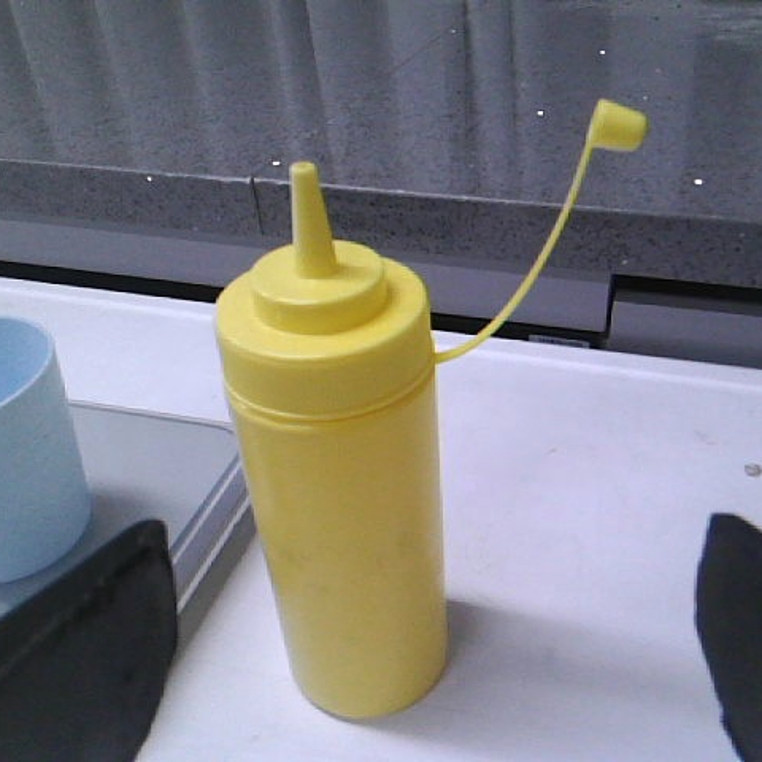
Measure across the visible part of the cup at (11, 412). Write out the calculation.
Real size: about 10.0 cm
Endpoints: (11, 318), (11, 580)
Size in the image = 580 - 318 = 262 px
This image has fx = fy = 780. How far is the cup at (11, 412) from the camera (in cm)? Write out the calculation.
Distance = focal length * real size / size in the image = 780 * 10.0 / 262 = 29.8 cm
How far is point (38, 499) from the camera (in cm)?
28.8
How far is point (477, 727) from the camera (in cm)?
28.7
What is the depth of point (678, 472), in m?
0.39
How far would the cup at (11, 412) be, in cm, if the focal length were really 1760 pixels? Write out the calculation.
Distance = focal length * real size / size in the image = 1760 * 10.0 / 262 = 67.2 cm
